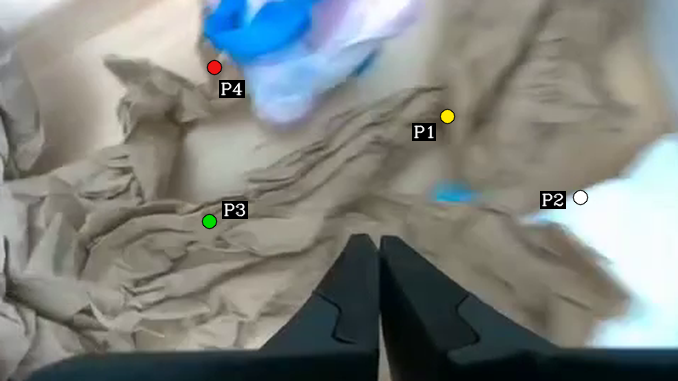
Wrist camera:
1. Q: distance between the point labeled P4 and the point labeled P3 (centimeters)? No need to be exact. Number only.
5
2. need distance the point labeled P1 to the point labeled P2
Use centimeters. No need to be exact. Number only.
6
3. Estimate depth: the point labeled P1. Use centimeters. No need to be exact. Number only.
15
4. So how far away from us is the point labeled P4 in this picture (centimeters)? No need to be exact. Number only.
14
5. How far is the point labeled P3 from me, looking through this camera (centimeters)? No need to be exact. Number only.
14
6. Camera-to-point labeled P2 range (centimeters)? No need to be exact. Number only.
16
